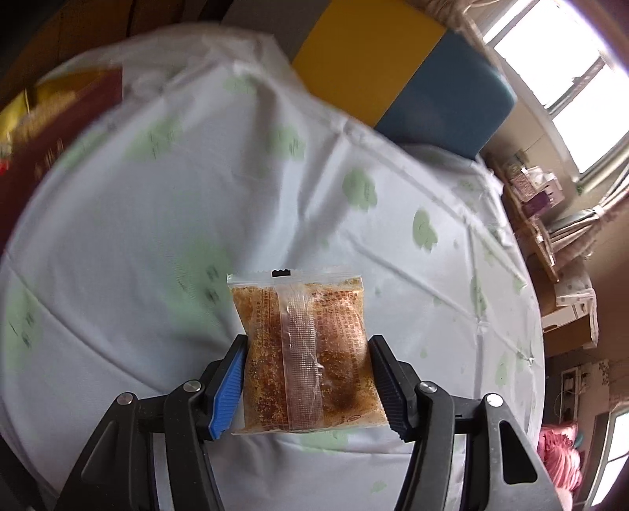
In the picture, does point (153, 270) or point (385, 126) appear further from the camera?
point (385, 126)

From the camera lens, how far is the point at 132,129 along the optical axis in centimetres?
14.7

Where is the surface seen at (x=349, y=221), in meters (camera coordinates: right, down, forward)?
(0.037, -0.049, 0.217)

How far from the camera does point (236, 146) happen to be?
0.641ft

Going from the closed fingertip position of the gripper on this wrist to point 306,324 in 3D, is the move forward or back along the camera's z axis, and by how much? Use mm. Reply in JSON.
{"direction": "back", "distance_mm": 20}

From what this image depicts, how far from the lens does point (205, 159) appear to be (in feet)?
0.578

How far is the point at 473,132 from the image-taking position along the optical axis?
0.612 meters

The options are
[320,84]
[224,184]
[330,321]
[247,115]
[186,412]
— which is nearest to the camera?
[186,412]

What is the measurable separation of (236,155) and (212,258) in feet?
0.345

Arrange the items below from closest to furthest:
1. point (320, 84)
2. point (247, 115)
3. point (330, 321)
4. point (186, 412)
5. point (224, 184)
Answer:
point (186, 412)
point (330, 321)
point (224, 184)
point (247, 115)
point (320, 84)

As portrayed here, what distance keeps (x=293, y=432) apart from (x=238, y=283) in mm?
78

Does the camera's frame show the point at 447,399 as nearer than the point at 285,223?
Yes

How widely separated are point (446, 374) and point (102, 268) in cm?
30.0

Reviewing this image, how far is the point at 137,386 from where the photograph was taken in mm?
100

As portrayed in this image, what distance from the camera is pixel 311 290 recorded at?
119mm

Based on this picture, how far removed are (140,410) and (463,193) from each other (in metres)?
0.784

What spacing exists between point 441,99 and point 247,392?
36.77 inches

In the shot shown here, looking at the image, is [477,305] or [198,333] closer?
[198,333]

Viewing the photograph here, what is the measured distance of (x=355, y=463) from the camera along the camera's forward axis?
0.129 m

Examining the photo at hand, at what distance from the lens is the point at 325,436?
0.430 feet

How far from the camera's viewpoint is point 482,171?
0.621 meters

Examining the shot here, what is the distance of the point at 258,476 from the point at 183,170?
0.738 ft

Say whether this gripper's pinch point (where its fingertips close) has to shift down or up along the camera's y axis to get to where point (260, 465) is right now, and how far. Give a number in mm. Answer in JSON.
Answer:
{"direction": "down", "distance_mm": 77}

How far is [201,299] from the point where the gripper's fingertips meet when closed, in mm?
71

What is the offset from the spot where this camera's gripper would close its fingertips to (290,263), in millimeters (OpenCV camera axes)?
(-15, -44, 45)

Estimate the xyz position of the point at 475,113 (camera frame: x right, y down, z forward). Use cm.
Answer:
(58.5, -57.1, 55.8)

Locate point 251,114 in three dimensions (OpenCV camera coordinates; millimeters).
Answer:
(-65, -179, 223)
